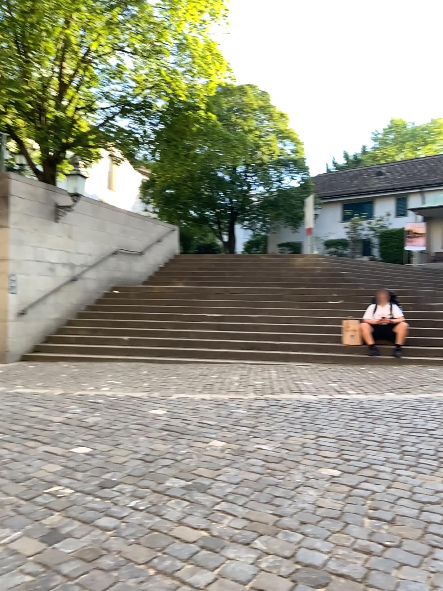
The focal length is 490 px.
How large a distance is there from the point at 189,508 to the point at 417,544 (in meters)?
1.23

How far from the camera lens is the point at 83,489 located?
10.4ft

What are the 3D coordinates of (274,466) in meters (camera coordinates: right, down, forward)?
(0.39, 1.28, 3.55)

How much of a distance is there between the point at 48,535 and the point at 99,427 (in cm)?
213

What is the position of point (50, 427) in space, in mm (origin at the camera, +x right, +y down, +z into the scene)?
(-1635, 1329, 4727)

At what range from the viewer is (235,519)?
269 cm

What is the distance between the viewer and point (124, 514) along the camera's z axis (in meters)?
2.79

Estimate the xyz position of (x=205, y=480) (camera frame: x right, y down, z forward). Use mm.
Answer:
(-101, 1273, 3270)

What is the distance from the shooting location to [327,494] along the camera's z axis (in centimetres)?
303

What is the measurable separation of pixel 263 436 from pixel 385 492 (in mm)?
1452

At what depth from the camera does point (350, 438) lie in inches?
166

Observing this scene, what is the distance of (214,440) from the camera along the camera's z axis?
4195 millimetres

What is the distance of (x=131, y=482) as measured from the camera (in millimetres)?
3254

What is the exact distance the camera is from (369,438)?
4199mm

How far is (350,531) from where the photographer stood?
256cm
